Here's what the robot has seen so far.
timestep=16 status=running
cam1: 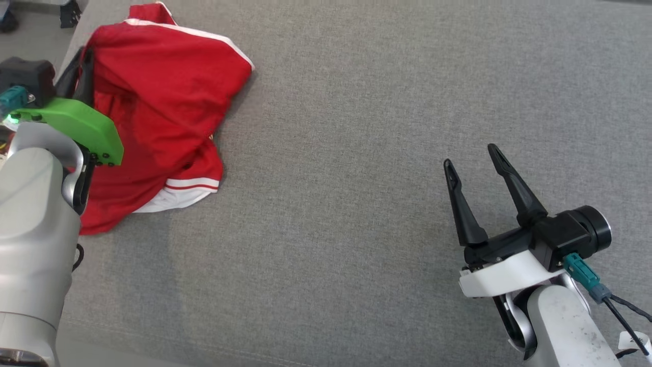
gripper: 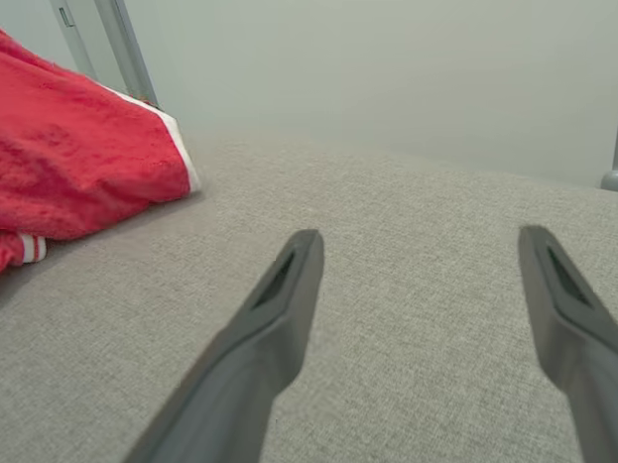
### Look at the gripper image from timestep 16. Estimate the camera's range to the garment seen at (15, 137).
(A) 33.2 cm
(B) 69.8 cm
A

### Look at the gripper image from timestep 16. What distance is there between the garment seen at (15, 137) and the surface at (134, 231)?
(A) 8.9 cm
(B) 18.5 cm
A

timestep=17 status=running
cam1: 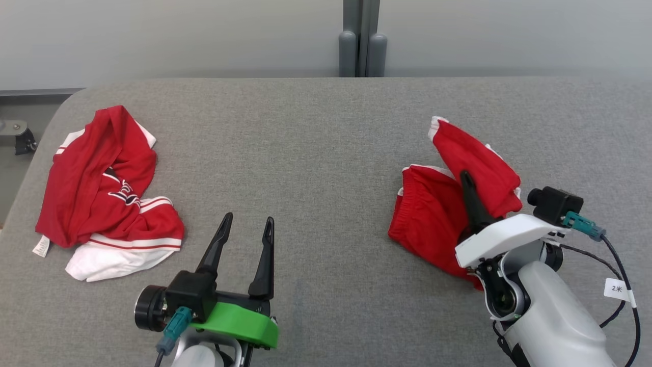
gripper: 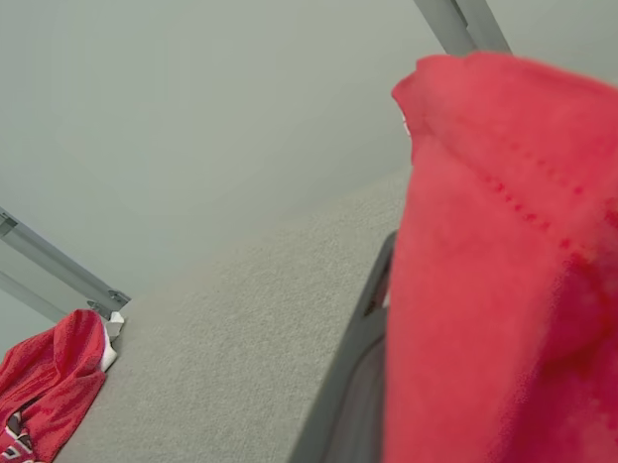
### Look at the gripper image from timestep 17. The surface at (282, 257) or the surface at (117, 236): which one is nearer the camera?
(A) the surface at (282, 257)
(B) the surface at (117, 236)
A

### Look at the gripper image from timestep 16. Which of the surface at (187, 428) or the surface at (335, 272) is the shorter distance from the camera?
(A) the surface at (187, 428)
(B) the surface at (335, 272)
A

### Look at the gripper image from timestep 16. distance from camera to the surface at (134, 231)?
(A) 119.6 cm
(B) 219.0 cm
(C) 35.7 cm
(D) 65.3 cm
C

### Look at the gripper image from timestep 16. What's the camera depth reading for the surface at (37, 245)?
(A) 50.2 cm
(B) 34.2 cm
B

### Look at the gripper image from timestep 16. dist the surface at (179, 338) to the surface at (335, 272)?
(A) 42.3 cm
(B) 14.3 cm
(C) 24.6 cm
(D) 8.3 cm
D

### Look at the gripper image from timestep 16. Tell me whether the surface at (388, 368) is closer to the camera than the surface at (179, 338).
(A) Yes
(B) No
A

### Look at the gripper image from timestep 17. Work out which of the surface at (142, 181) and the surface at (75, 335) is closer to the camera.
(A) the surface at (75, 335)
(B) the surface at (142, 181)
A

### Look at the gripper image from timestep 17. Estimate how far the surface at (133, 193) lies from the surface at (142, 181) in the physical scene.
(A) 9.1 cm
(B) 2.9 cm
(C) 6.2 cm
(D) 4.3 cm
D

